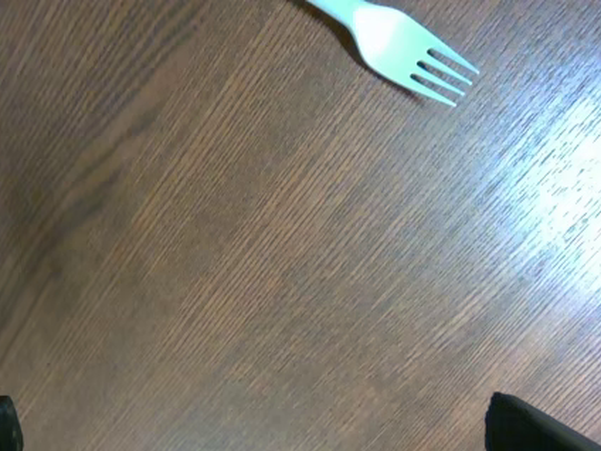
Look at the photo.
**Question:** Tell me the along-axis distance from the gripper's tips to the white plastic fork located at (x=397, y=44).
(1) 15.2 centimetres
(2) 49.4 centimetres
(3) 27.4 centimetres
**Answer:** 1

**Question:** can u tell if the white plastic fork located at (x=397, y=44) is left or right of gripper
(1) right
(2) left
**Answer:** 1

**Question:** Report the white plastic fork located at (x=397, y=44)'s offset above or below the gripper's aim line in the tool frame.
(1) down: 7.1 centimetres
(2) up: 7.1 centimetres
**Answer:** 2

